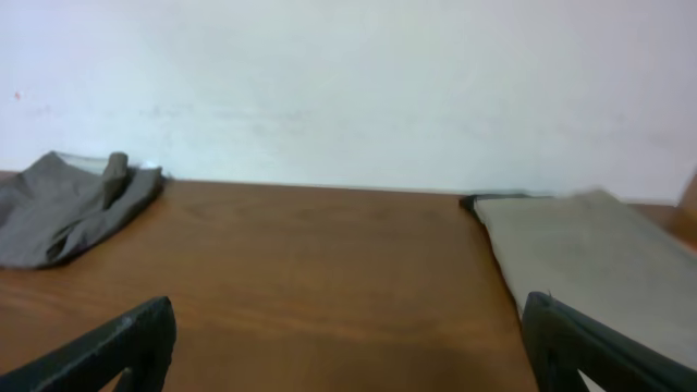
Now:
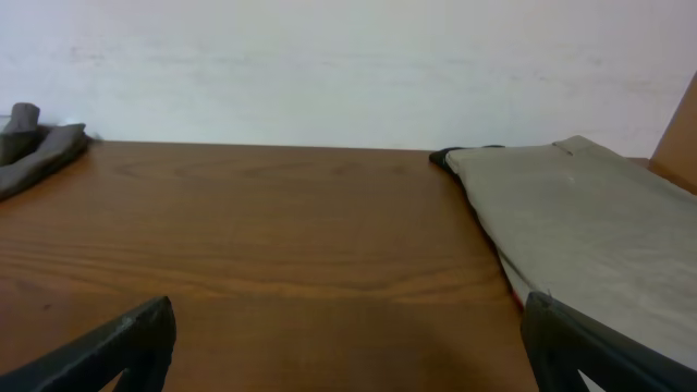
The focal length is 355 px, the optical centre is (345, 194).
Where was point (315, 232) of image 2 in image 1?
[358, 277]
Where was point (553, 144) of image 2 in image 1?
[574, 197]
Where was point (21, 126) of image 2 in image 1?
[116, 173]
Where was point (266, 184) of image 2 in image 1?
[315, 227]
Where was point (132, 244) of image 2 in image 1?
[211, 283]
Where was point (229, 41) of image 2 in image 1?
[285, 102]
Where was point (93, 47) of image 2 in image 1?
[172, 106]
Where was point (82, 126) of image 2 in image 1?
[160, 169]
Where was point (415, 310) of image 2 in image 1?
[443, 354]
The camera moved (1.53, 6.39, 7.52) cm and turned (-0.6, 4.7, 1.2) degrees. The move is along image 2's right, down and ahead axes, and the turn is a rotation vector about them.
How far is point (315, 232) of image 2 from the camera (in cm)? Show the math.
Match in image 1: (358, 277)
Lens distortion: small
Without the rotation = (358, 277) rotated by (0.6, -4.7, -1.2) degrees = (331, 273)
Parallax in y = 273 - 232 = 41 px
Pixels from centre = 273 - 194 = 79 px
Depth = (focal length × move down - pixels from centre × move ahead) / parallax = (355 × 6.39 - 79 × 7.52) / 41 = (2268.45 - 594.08) / 41 = 1674.37 / 41 = 40.8 cm
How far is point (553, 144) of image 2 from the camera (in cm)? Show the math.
Match in image 1: (574, 197)
Lens distortion: small
Without the rotation = (574, 197) rotated by (0.6, -4.7, -1.2) degrees = (535, 189)
Parallax in y = 189 - 144 = 45 px
Pixels from centre = 189 - 194 = -5 px
Depth = (focal length × move down - pixels from centre × move ahead) / parallax = (355 × 6.39 - (-5) × 7.52) / 45 = (2268.45 - (-37.6)) / 45 = 2306.05 / 45 = 51.2 cm
